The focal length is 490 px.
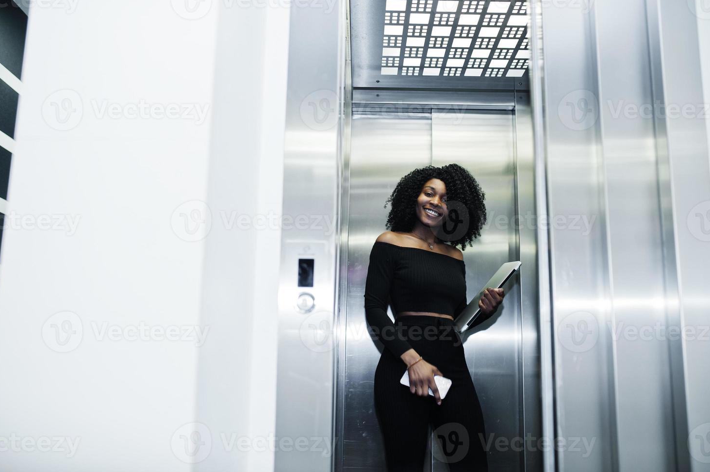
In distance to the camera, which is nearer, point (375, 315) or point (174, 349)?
point (174, 349)

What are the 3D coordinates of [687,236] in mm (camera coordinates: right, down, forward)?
(1035, 0, 1522)

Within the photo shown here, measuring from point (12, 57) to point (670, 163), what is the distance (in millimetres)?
3003

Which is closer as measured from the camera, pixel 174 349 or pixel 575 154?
pixel 174 349

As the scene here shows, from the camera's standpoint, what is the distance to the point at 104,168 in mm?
1191

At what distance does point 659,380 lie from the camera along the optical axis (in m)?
1.53

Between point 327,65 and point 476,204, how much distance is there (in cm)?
149

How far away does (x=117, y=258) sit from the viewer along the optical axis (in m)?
1.16

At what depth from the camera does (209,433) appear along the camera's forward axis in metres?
1.17

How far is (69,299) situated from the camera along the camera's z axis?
1141mm

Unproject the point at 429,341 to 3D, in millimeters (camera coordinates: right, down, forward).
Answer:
(321, 454, 2098)

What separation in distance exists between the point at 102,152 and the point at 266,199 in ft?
1.56

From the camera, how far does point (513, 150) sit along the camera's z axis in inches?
119

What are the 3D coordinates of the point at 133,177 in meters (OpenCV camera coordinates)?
(-0.54, -0.14, 1.19)

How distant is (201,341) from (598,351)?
1212 mm

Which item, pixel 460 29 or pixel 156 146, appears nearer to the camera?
pixel 156 146

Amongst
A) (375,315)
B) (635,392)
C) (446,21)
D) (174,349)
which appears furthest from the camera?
(446,21)

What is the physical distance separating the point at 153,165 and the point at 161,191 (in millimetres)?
71

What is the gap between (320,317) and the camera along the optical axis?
57.4 inches

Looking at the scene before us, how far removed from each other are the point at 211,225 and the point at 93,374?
1.42ft

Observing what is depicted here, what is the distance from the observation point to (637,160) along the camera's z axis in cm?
163

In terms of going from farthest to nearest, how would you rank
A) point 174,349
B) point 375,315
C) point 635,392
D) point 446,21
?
point 446,21 → point 375,315 → point 635,392 → point 174,349

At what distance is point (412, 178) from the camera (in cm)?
278
